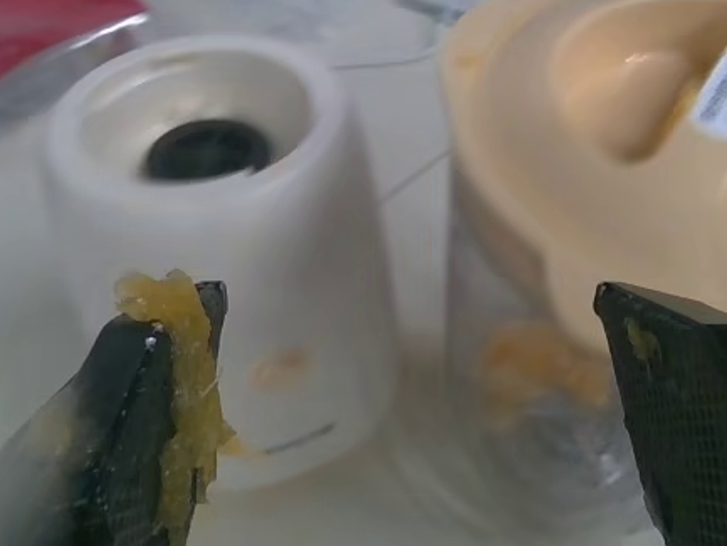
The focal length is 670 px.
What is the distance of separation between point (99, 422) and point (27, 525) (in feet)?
0.037

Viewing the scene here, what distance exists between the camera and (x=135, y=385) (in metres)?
0.069

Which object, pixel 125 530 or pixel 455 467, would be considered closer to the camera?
pixel 125 530

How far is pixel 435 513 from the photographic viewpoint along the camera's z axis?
10.71 inches

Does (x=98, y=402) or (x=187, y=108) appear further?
(x=187, y=108)

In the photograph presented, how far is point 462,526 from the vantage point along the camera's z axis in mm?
268

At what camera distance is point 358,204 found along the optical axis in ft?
0.747

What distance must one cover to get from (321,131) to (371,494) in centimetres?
15.3

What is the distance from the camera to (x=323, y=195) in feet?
0.684

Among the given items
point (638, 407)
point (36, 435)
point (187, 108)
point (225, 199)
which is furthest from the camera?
point (187, 108)

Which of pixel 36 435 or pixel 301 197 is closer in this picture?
pixel 36 435

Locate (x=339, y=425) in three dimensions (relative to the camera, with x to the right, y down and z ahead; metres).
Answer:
(-0.010, 0.062, 0.272)

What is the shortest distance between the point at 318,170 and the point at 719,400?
5.88 inches

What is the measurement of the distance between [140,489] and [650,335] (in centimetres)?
6.4

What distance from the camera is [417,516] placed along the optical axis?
272 millimetres

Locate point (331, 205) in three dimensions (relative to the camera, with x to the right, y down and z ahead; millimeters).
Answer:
(-10, -22, 213)

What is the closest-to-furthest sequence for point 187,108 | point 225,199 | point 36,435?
point 36,435 → point 225,199 → point 187,108

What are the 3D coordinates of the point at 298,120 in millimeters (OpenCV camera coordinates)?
(-23, -54, 231)

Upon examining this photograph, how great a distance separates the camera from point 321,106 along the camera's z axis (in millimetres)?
222

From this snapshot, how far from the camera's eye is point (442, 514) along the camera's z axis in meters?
0.272

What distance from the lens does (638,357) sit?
0.091 m

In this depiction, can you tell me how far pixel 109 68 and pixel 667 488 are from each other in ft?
0.743

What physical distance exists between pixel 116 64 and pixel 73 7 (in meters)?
0.268
